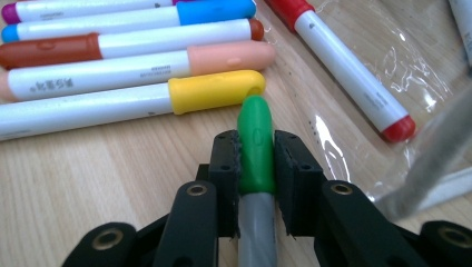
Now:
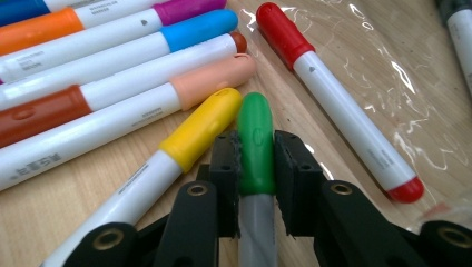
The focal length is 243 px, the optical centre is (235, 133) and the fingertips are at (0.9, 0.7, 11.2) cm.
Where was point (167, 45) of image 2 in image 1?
[179, 18]
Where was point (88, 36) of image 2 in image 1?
out of view
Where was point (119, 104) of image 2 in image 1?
[131, 57]
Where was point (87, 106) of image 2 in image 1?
[100, 52]
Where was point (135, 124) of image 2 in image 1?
[143, 75]
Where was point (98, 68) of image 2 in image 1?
[113, 24]
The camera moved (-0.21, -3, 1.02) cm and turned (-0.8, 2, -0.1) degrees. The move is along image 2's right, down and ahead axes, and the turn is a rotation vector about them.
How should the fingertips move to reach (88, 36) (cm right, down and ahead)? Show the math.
Same point in image 1: out of view, so can't triangulate
Depth by eye: about 12.3 cm
Right of the camera = (x - centre x) * depth / focal length = (88 - 235) * 12.3 / 243 = -7.4 cm
Down from the camera = (y - centre y) * depth / focal length = (36 - 133) * 12.3 / 243 = -4.9 cm
From the fingertips = (right, down, depth) - fingertips = (-7.4, -4.9, 12.3) - (0.9, 0.7, 11.2) = (-8.3, -5.6, 1.1) cm
Is that point where the fingertips would close? no
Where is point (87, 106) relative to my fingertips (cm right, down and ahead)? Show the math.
Same point in image 1: (100, 52)
Lens distortion: small
Without the rotation = (100, 52) rotated by (0.8, -2, 0.1) degrees = (88, 46)
Shift in y = 46 - 106 = -60 px
Pixels from centre = 46 - 133 = -87 px
Depth = (focal length * move down - pixels from centre * move ahead) / shift = (243 * (-3) - (-87) * 1.02) / (-60) = (-729 - (-88.74)) / (-60) = -640.26 / (-60) = 10.7 cm
Right of the camera = (x - centre x) * depth / focal length = (87 - 235) * 10.7 / 243 = -6.5 cm
Down from the camera = (y - centre y) * depth / focal length = (106 - 133) * 10.7 / 243 = -1.2 cm
From the fingertips = (right, down, depth) - fingertips = (-6.5, -1.2, 10.7) - (0.9, 0.7, 11.2) = (-7.4, -1.9, -0.5) cm
Is that point where the fingertips would close? no
